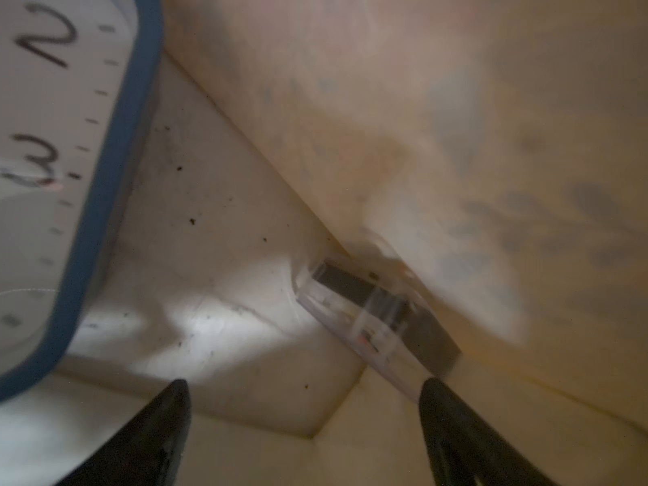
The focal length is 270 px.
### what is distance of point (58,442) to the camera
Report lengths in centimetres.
8.7 cm

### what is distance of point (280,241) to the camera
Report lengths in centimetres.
12.4 cm

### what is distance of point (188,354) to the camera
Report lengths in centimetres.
10.9 cm

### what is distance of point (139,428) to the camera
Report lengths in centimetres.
6.8 cm

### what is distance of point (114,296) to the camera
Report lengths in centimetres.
9.2 cm

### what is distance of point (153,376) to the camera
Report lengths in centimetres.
10.3 cm

